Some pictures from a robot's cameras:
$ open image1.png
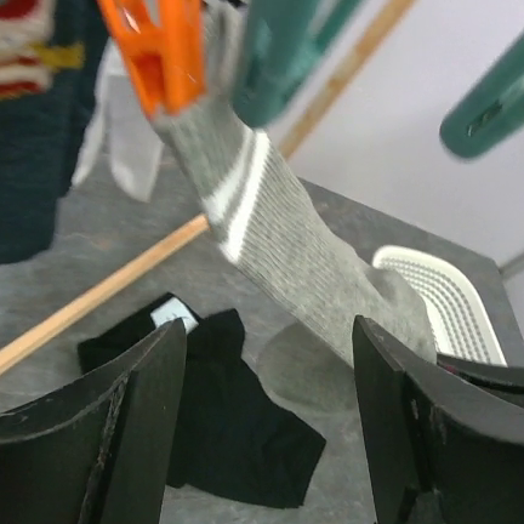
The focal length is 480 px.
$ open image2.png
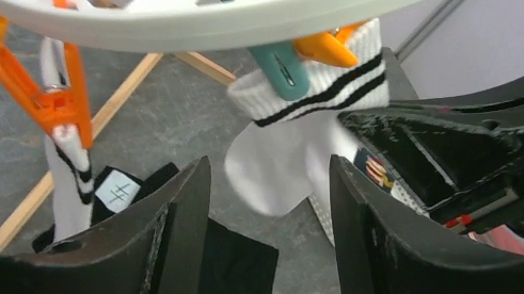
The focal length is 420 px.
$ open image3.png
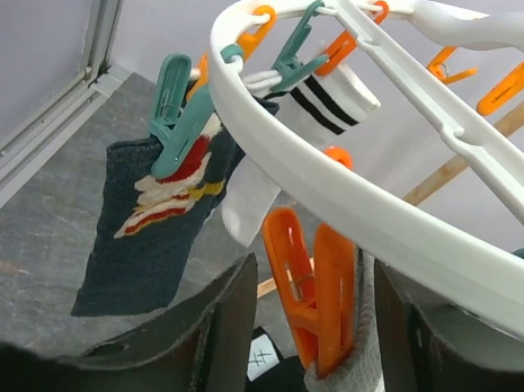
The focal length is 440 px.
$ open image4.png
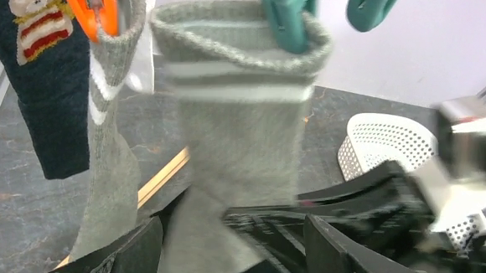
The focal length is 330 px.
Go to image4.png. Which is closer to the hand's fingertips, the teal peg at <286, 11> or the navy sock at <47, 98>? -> Nearer: the teal peg
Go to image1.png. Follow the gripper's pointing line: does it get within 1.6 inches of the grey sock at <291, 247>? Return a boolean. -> true
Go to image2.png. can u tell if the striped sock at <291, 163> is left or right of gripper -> Confirmed: right.
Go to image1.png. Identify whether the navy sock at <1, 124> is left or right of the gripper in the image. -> Should be left.
